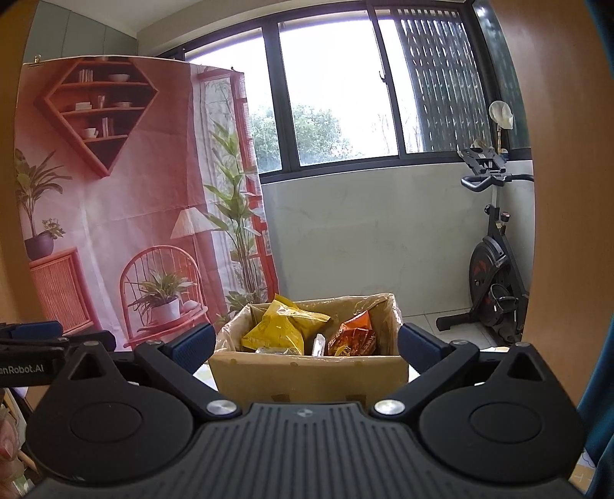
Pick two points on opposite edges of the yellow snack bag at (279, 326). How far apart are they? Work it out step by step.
Actual size ≈ 9.1 cm
Opposite edges: (263, 315), (304, 344)
Size in pixels = √((304 − 263)² + (344 − 315)²) = 50 px
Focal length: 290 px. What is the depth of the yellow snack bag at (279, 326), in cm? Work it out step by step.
Depth = focal length × actual size / size in pixels = 290 × 9.1 / 50 = 52.8 cm
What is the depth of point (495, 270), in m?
1.184
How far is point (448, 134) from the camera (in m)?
1.648
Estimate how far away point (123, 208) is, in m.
0.959
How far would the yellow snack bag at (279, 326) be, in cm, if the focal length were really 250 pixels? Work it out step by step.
Depth = focal length × actual size / size in pixels = 250 × 9.1 / 50 = 45.5 cm
